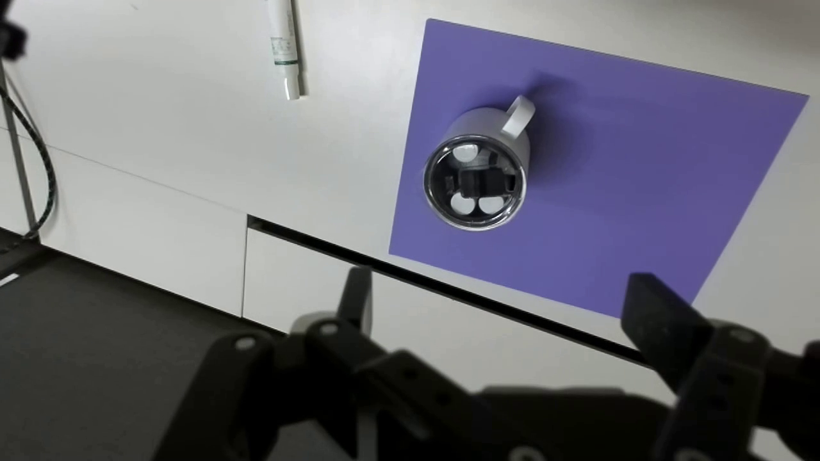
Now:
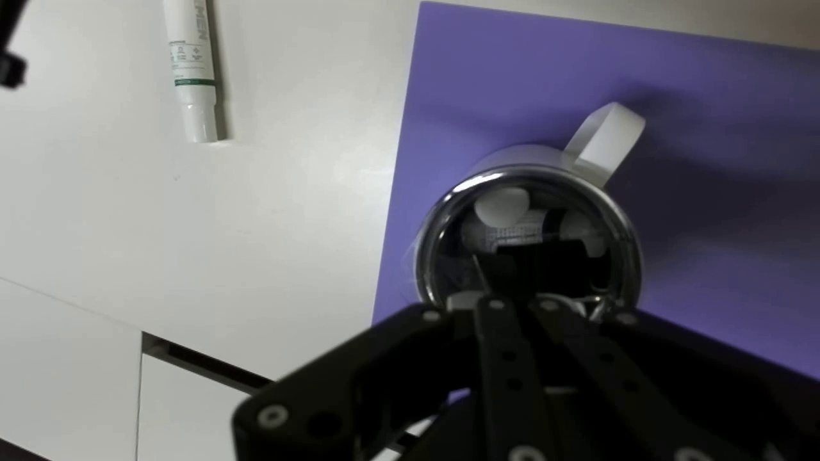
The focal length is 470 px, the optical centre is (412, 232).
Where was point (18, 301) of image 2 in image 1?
[160, 196]
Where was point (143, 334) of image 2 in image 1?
[248, 216]
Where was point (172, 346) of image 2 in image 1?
[264, 223]
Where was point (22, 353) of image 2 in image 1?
[163, 229]
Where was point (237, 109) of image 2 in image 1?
[311, 77]
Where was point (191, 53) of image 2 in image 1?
[285, 45]
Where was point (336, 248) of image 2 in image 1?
[373, 164]
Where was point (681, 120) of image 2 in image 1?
[570, 95]
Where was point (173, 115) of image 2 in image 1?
[268, 79]
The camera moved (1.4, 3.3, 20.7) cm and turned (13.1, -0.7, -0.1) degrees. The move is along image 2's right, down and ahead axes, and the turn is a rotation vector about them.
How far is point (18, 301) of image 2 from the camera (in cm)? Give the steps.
Match in image 1: (160, 196)
Lens distortion: small
Corrected for the turn = (160, 196) rotated by (-13.1, 0.7, 0.1) degrees = (165, 304)
Disparity in x = 165 - 18 = 147 px
Pixels from centre = 165 - 412 = -247 px
Depth = (focal length * move right - pixels from centre * move ahead) / disparity = (470 * 1.4 - (-247) * 20.7) / 147 = (658 - (-5112.9)) / 147 = 5770.9 / 147 = 39.3 cm
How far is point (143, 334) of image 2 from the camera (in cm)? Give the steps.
Match in image 1: (248, 216)
Lens distortion: small
Corrected for the turn = (248, 216) rotated by (-13.1, 0.7, 0.1) degrees = (251, 324)
Disparity in x = 251 - 143 = 108 px
Pixels from centre = 251 - 412 = -161 px
Depth = (focal length * move right - pixels from centre * move ahead) / disparity = (470 * 1.4 - (-161) * 20.7) / 108 = (658 - (-3332.7)) / 108 = 3990.7 / 108 = 37.0 cm
